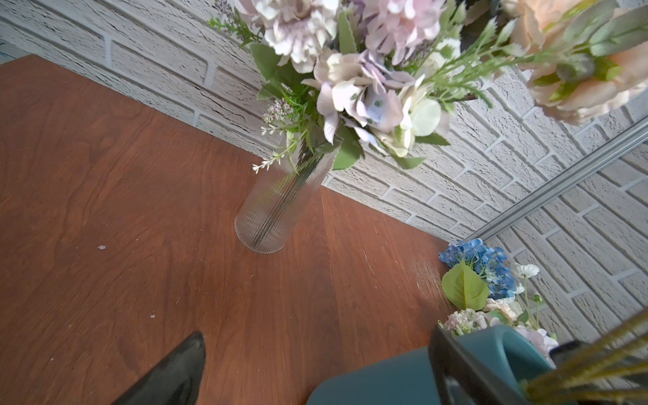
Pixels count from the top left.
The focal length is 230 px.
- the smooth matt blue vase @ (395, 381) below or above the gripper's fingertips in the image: Below.
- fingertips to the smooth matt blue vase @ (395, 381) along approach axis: 3.4 cm.
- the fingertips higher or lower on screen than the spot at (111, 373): Higher.
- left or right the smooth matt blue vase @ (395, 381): Right.
